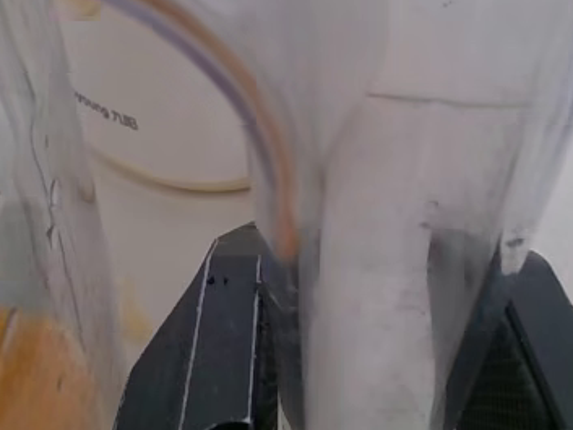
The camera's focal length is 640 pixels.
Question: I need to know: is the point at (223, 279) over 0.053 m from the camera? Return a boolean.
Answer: true

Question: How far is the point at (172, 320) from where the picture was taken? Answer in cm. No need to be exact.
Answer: 7 cm

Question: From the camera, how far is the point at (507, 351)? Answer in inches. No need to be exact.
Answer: 3 in

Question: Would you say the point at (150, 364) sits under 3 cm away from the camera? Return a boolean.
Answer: false

